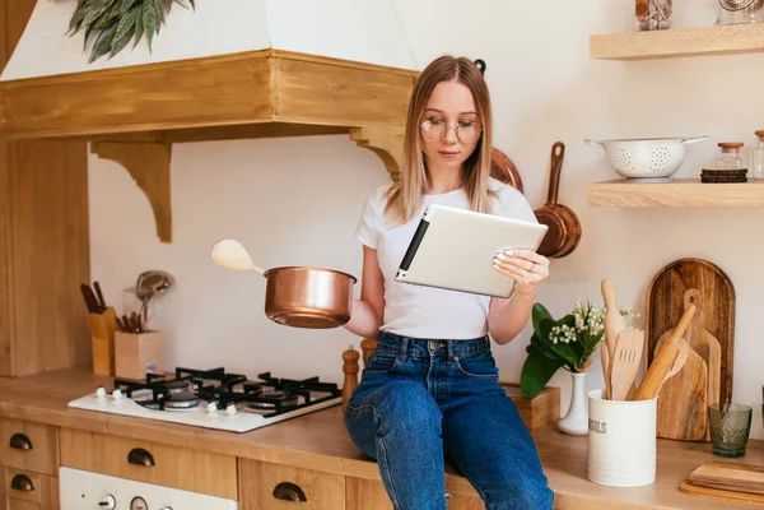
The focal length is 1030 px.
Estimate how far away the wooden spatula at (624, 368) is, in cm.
198.8
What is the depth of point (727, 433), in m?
2.070
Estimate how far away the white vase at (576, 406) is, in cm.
228.3
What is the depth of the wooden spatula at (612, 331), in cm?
203.9
